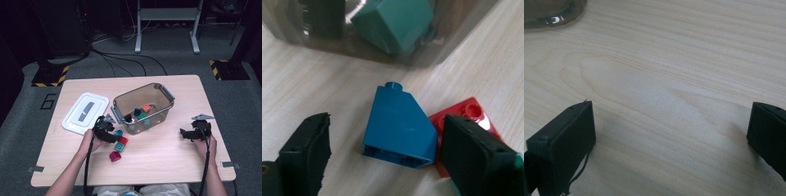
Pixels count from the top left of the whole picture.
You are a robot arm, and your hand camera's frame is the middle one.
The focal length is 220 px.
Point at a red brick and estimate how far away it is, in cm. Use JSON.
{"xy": [467, 111], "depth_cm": 10.1}
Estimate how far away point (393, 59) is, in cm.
13.4
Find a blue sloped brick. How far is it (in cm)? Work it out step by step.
Location: (401, 125)
Edges: (369, 116), (437, 134)
Span in pixels = √((437 - 369)² + (134 - 116)²) = 70 px
Actual span ≈ 3.1 cm
Depth = focal length × actual span / span in pixels = 220 × 3.1 / 70 = 9.7 cm
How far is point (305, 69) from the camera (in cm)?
14.0
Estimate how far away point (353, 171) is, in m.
0.122
